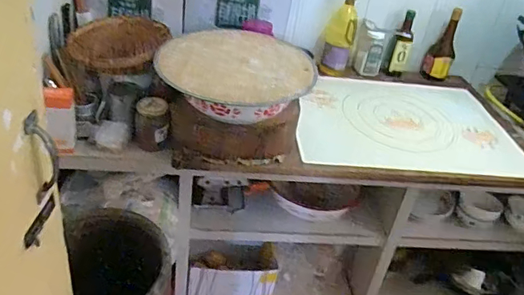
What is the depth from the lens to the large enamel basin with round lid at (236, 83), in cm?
121.4
